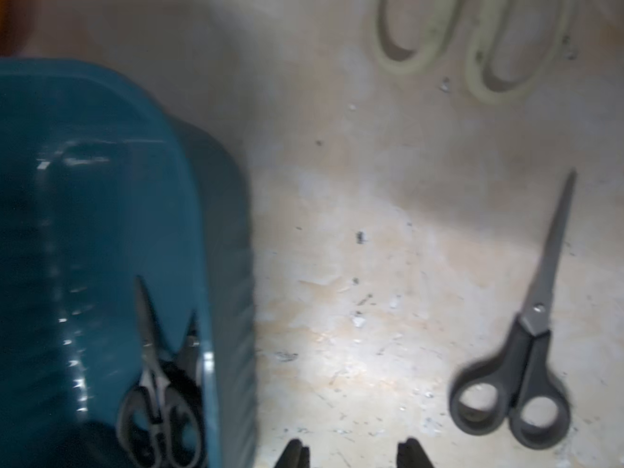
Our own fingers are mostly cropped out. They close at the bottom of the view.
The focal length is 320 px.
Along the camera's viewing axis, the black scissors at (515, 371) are 17.2 cm out.
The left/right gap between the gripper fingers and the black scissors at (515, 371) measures 9.7 cm to the right.
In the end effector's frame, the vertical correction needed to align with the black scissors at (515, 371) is 3.1 cm down.
